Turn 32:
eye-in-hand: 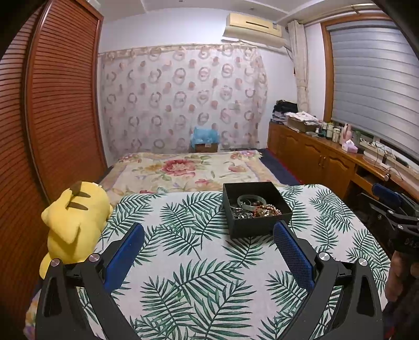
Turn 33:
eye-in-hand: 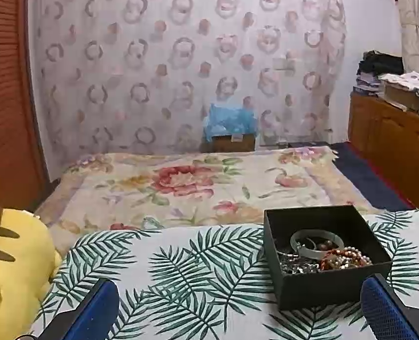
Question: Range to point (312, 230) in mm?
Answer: 391 millimeters.

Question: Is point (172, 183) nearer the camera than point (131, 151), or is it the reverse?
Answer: Point (172, 183).

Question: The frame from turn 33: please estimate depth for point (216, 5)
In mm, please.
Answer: 1917 millimeters.

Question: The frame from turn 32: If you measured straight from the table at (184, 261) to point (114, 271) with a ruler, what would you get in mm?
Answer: 222 millimeters.

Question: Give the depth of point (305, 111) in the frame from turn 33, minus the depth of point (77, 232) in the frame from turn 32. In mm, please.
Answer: 1825 millimeters.

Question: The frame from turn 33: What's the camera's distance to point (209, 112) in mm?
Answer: 2206 millimeters.

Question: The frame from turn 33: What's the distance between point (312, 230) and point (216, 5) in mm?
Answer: 1975 millimeters.

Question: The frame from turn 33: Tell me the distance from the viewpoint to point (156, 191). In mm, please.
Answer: 1209 millimeters.

